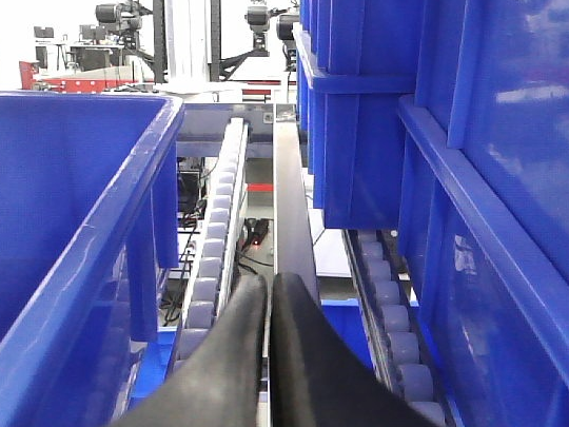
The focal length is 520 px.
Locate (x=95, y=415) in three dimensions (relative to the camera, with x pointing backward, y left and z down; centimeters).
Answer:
(-28.4, 10.0, 10.7)

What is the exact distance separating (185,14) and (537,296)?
2.17 m

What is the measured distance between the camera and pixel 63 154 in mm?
477

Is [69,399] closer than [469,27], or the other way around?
[69,399]

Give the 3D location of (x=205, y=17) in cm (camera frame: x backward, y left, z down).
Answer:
(-217.6, 33.2, -83.4)

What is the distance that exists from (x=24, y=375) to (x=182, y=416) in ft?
0.43

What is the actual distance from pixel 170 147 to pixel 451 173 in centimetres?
20.5

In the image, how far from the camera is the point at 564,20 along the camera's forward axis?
0.23 meters

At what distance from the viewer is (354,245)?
0.61m

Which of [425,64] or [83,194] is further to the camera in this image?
[83,194]

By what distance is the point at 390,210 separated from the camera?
570 millimetres

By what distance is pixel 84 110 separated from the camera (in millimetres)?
460

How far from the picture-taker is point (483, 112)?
0.33 m

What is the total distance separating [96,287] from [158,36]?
6.962 ft

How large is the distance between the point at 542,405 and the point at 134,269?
10.16 inches

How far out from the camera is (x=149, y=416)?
0.214 feet

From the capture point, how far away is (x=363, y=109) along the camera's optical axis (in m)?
0.52

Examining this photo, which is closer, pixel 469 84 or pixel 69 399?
pixel 69 399

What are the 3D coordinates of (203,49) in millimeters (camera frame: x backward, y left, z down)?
(-2225, 348, -714)

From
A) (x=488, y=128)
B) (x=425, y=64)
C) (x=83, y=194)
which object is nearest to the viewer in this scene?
(x=488, y=128)

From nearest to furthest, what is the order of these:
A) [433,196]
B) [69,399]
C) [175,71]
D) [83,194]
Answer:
[69,399]
[433,196]
[83,194]
[175,71]

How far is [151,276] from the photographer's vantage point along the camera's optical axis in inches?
15.29

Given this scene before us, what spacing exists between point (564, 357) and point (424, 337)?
267 millimetres
